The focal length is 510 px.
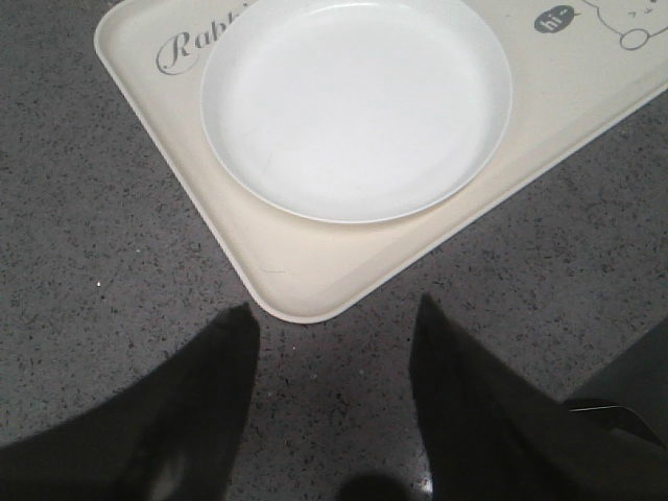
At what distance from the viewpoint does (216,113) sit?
12.46 inches

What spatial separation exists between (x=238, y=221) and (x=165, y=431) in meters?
0.23

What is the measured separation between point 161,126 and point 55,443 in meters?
0.29

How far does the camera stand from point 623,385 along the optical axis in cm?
24.6

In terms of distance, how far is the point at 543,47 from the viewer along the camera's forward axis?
33.3 centimetres

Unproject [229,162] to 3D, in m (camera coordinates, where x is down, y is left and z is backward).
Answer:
(-0.038, 0.061, -0.297)

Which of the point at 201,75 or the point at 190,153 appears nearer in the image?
the point at 190,153

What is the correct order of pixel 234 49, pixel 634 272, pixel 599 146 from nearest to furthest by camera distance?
pixel 634 272
pixel 599 146
pixel 234 49

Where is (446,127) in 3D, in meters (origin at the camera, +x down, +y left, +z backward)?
(-0.060, -0.067, -0.311)

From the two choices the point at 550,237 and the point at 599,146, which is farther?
the point at 599,146

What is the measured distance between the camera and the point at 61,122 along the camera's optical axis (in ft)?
1.10

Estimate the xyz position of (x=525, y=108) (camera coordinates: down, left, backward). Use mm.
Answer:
(-73, -117, -315)

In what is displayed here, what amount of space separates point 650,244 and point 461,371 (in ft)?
0.77

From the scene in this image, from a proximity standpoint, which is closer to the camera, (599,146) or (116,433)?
(116,433)

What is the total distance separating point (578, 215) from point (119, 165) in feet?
0.89

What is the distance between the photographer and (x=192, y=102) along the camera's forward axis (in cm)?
33.4

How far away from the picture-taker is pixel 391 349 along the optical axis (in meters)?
0.26

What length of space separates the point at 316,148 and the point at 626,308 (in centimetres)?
18.9

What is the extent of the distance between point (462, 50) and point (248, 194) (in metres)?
0.17

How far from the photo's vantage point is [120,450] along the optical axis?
0.07 metres

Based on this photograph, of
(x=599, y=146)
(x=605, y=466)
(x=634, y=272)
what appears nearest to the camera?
(x=605, y=466)

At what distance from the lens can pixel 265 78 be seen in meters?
0.34

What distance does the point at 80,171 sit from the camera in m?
0.32
